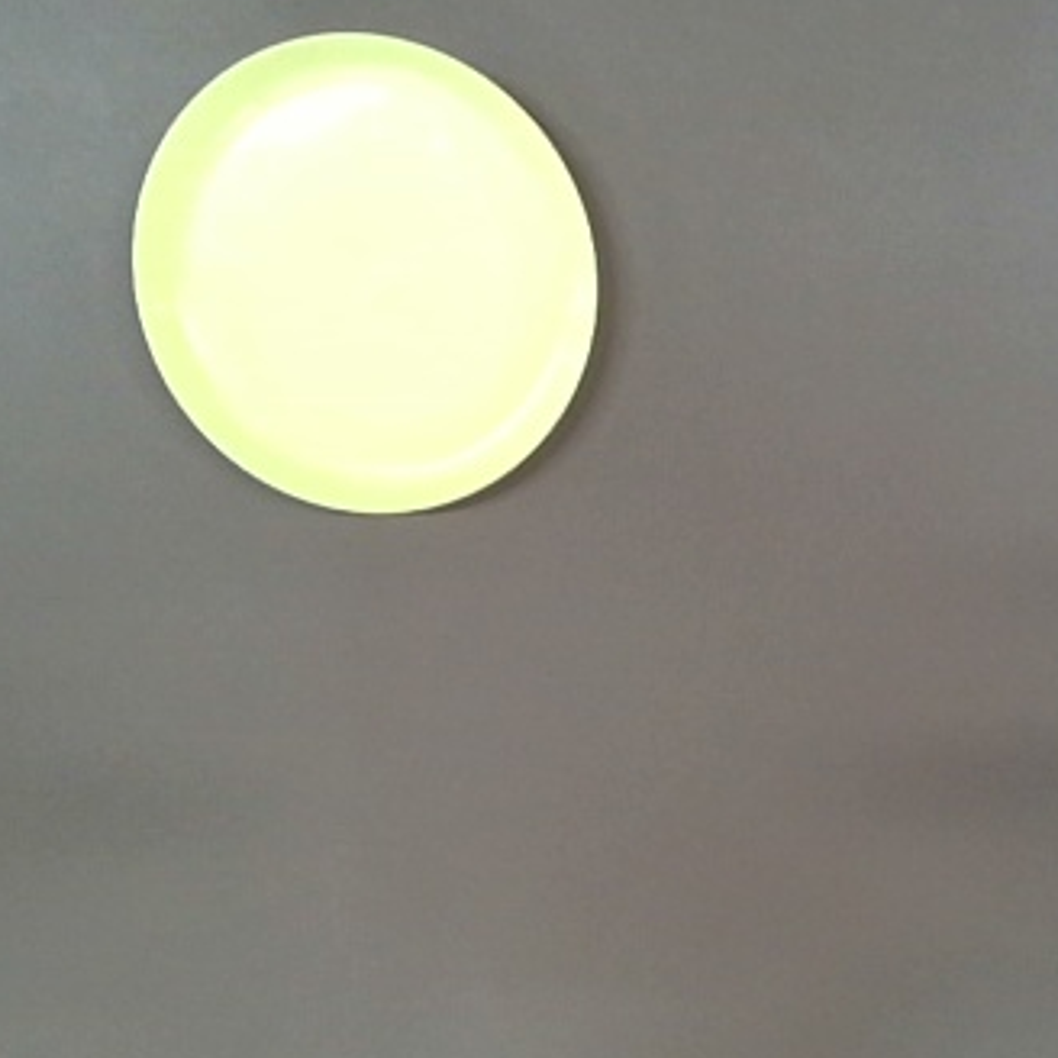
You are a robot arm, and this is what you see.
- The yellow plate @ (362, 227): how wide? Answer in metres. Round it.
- 0.18 m
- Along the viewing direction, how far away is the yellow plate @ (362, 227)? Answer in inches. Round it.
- 20 in
